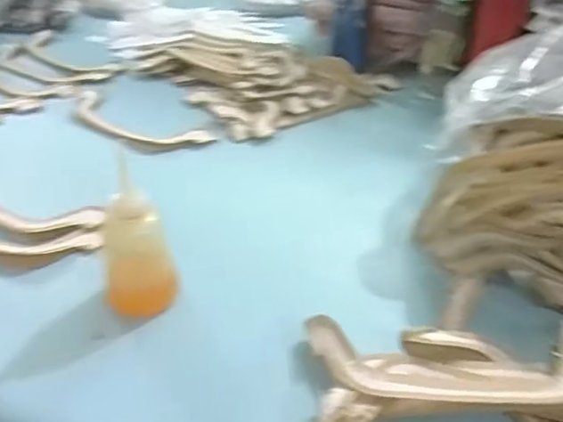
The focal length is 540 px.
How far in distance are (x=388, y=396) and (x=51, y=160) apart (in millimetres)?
525

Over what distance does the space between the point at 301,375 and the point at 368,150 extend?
1.222 feet

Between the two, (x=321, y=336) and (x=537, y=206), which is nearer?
(x=321, y=336)

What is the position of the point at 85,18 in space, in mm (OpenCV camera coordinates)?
(-411, -403, 1127)

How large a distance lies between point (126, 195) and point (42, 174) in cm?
26.6

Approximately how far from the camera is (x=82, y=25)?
110.4 cm

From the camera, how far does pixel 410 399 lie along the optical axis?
0.425 m

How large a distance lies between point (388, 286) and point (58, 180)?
42.3cm

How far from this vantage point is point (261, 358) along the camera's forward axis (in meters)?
0.478

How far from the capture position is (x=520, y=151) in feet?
2.216

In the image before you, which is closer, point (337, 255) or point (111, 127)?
point (337, 255)

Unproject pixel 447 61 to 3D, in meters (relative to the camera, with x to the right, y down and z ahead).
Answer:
(0.265, -0.238, 0.860)

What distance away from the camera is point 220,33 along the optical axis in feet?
3.524

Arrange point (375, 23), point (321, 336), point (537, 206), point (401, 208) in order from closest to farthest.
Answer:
point (321, 336), point (537, 206), point (401, 208), point (375, 23)

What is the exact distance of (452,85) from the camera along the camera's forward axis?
655 mm

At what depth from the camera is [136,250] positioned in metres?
0.488

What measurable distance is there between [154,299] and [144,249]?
0.051 m

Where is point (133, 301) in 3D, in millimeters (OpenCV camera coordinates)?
(-137, 84, 499)

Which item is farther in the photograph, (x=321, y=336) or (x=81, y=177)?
(x=81, y=177)

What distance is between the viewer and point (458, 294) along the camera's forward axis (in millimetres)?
520

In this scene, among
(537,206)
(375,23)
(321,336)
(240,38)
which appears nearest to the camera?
(321,336)

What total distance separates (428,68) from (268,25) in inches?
14.49

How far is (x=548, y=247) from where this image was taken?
557 mm
